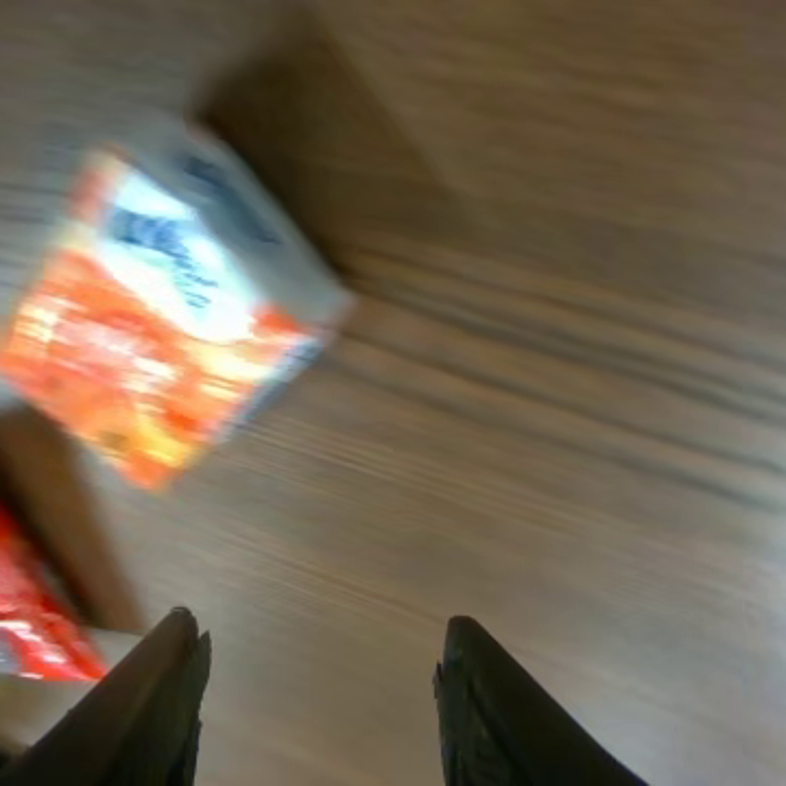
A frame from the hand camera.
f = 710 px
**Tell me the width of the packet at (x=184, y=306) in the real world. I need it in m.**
0.053 meters.

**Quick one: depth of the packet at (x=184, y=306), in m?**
0.140 meters.

